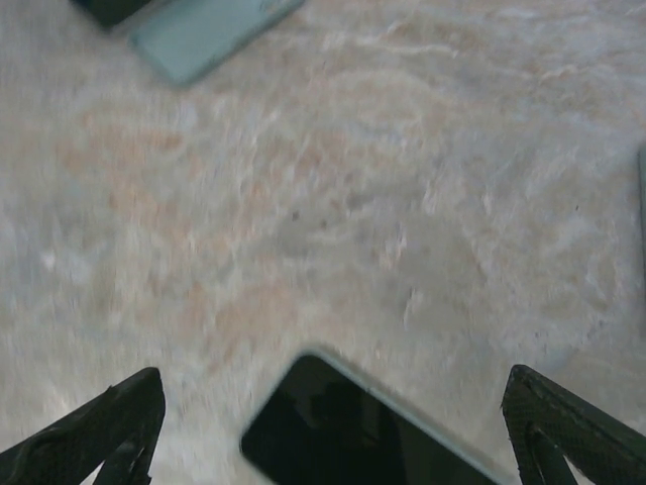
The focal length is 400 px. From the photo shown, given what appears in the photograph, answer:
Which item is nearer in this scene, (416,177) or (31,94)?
(416,177)

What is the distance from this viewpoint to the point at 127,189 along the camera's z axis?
0.285 meters

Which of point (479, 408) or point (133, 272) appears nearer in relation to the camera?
point (479, 408)

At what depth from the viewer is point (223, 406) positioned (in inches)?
9.15

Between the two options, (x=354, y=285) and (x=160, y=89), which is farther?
(x=160, y=89)

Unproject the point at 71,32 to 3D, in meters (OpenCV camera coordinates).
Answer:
(-0.223, -0.183, 0.340)

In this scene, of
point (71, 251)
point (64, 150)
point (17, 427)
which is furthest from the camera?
point (64, 150)

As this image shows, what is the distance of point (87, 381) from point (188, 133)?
0.183m

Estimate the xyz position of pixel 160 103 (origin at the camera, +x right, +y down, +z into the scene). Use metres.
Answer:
(-0.132, -0.110, 0.311)

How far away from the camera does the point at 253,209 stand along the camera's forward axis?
10.93 inches

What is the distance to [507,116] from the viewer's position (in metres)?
0.303

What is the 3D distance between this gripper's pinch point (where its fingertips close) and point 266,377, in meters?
0.155

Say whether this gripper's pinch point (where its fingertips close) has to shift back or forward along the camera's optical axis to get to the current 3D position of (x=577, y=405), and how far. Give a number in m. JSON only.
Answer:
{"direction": "back", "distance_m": 0.024}

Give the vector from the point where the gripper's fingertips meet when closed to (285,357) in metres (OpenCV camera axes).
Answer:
(-0.028, 0.035, 0.147)

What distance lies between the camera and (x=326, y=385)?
231 millimetres

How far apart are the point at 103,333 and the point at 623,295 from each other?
33.4 centimetres

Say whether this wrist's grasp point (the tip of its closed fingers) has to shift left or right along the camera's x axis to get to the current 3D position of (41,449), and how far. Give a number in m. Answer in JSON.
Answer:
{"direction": "left", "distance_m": 0.045}

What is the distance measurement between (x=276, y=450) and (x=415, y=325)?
0.109 meters

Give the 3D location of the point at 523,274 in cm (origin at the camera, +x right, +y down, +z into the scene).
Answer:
(12.9, 2.1, 25.8)

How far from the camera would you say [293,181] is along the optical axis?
28.5cm

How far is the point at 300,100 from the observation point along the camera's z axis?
0.310 metres

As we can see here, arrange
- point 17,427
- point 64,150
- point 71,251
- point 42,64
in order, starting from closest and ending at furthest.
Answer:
point 17,427, point 71,251, point 64,150, point 42,64

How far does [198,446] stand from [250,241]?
0.127m

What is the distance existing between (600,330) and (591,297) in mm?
21

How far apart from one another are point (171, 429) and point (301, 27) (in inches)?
12.64

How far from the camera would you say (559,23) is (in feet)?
1.104

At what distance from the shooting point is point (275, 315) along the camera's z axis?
251 millimetres
